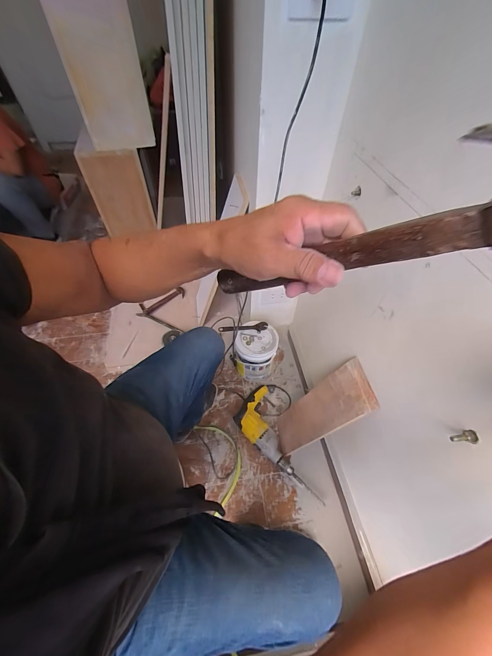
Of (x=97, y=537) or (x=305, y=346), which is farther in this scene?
(x=305, y=346)

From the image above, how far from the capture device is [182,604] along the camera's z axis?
0.382 meters

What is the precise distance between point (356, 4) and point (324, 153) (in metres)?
0.247

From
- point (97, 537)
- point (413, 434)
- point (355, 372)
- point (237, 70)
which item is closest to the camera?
point (97, 537)

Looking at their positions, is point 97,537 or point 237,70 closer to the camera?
point 97,537

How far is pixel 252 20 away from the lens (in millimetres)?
561

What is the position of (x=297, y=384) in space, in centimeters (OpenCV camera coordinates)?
(21.9, 23.9, 111.3)

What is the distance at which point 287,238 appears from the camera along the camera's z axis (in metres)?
0.218

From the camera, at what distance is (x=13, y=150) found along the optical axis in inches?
50.46

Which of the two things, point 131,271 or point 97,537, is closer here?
point 97,537

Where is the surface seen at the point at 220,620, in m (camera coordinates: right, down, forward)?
(-0.037, 0.418, 0.376)

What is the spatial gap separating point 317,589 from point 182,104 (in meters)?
1.525

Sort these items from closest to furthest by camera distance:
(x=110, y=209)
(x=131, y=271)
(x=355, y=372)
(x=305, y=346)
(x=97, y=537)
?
(x=97, y=537) → (x=131, y=271) → (x=355, y=372) → (x=305, y=346) → (x=110, y=209)

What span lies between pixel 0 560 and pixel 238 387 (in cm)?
96.6

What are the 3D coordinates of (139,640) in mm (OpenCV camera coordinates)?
(-148, 433, 365)

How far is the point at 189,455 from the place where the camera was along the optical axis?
0.951 m

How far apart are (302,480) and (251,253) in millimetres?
906

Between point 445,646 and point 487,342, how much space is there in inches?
15.18

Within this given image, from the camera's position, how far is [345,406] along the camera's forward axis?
67.8cm

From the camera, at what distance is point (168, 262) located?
11.61 inches

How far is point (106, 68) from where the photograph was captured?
1016mm

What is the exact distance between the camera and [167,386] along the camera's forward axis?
60.1cm

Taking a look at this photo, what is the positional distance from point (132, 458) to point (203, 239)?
0.273m
